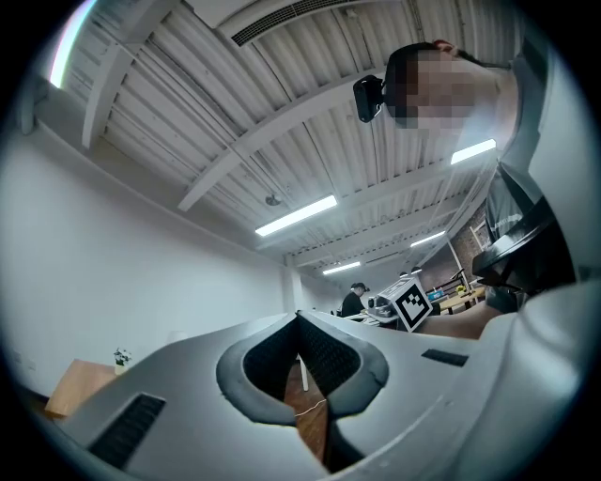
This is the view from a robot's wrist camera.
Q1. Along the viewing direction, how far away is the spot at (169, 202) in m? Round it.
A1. Approx. 1.5 m

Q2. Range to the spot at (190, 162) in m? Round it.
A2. Approx. 1.3 m

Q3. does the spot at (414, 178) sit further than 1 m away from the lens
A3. Yes

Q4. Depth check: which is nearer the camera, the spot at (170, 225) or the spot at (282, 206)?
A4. The spot at (170, 225)

